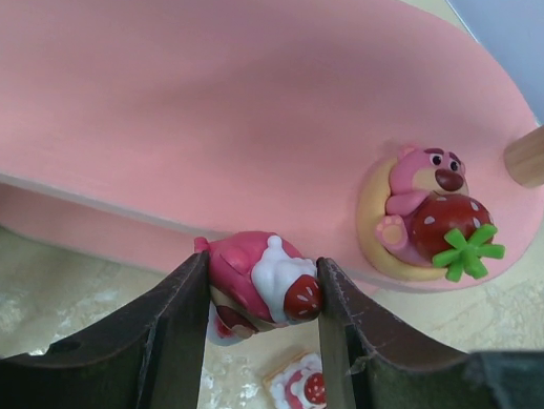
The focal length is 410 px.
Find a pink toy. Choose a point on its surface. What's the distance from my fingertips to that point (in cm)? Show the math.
Where the fingertips would meet: pixel (264, 265), depth: about 14.8 cm
Pink toy: pixel (265, 288), depth: about 11.9 cm
Ahead = object depth - fingertip depth = 11.9 - 14.8 = -2.9 cm
Right of the fingertips: about 0.2 cm
Down from the fingertips: about 0.2 cm
Distance = sqrt(ahead^2 + right^2 + down^2) = sqrt((-2.9)^2 + 0.2^2 + 0.2^2) = 2.9 cm
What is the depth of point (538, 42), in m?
0.55
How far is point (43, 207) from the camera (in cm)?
31.6
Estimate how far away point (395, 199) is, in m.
0.18
